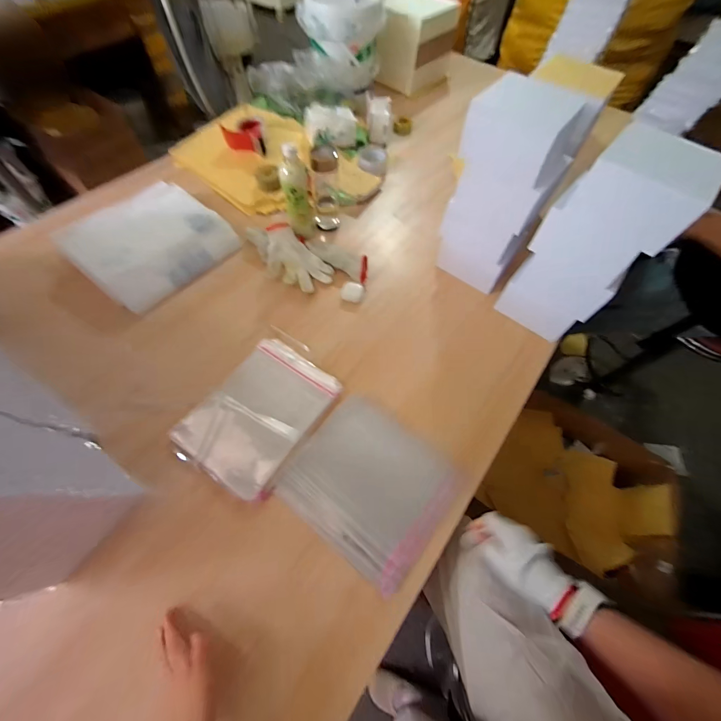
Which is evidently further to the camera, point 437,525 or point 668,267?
point 668,267

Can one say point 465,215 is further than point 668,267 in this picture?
No

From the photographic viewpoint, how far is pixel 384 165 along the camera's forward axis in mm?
978

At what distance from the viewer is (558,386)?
1574 mm

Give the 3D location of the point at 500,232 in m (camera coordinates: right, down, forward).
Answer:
(0.281, -0.256, 0.642)

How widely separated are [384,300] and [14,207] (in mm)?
2246

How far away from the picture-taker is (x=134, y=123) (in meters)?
2.028

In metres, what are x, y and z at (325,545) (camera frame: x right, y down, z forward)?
(-0.056, 0.298, 0.516)

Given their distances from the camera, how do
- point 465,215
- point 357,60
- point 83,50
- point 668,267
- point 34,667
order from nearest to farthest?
point 34,667 → point 465,215 → point 668,267 → point 357,60 → point 83,50

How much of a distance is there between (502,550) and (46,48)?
98.05 inches

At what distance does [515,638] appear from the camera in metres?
0.454

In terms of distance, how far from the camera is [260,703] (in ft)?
1.348

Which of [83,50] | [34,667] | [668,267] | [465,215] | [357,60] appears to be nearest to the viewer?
[34,667]

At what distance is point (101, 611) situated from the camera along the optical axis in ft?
1.496

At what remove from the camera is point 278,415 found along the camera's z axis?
23.11 inches

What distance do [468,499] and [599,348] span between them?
48.95 inches

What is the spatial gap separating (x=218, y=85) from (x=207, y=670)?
156.5 cm

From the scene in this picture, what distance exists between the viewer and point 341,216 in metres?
0.885

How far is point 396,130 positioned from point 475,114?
27.08 inches

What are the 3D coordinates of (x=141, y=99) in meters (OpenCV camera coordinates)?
(-1.364, -1.622, 1.997)

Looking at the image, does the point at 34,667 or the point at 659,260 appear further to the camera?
the point at 659,260

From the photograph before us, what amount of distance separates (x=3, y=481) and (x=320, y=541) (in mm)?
393

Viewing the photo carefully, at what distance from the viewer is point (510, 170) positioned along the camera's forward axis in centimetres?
56.0
